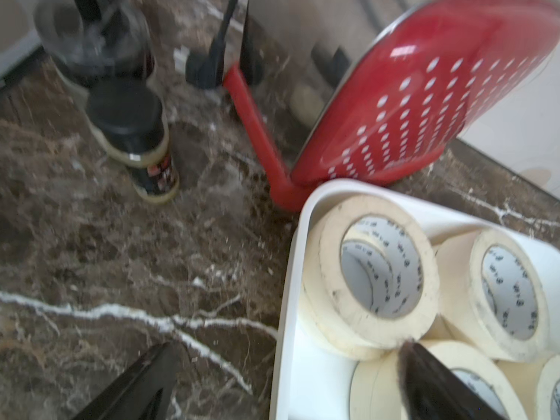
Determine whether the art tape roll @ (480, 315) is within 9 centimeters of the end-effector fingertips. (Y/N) N
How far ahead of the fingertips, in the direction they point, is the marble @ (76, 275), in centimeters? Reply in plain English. Along where the gripper points, the separation between its tips and the marble @ (76, 275) is 9.9 centimeters.
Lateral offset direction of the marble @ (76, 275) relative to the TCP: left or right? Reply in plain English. The lateral correction needed for the marble @ (76, 275) is to the left.
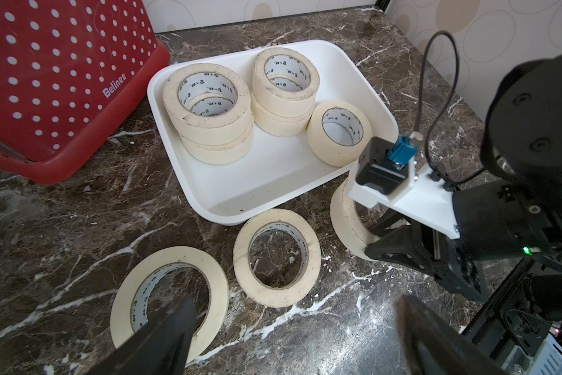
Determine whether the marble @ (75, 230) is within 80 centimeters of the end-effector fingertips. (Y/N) Y
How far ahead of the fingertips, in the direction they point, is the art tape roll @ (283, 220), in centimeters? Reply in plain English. Along where the gripper points, the separation between its tips and the art tape roll @ (283, 220) is 18.1 centimeters.
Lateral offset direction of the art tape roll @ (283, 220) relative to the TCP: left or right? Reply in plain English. The lateral correction needed for the art tape roll @ (283, 220) is to the left.
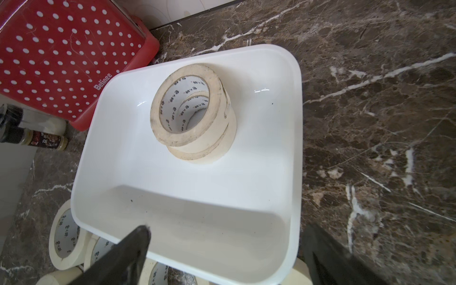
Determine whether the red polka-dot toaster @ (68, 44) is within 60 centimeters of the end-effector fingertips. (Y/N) Y
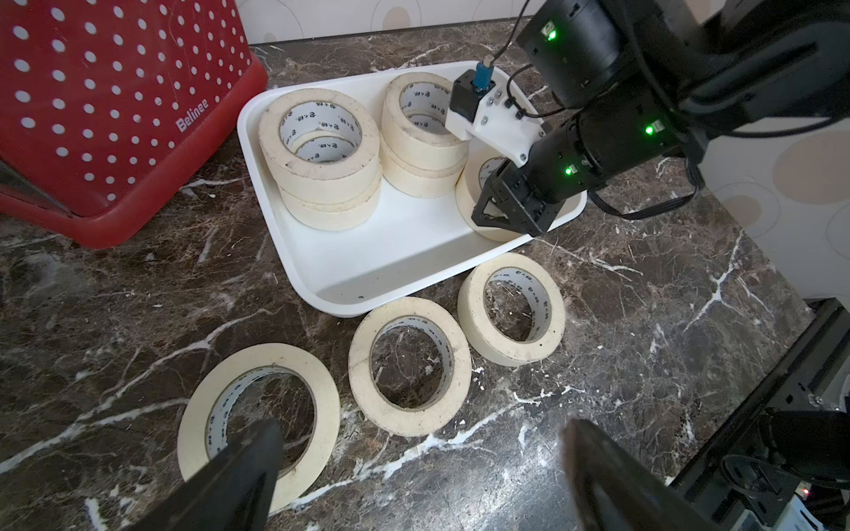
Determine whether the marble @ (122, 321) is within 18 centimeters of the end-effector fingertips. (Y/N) N
